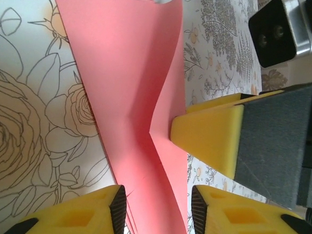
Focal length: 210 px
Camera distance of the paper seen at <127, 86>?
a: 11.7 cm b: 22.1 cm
a
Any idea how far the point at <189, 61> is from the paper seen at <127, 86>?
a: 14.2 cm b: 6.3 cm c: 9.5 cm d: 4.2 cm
c
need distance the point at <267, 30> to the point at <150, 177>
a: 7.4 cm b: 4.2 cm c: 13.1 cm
c
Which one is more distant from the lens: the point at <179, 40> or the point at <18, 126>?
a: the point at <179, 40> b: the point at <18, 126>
a
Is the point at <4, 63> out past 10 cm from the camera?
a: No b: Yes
a
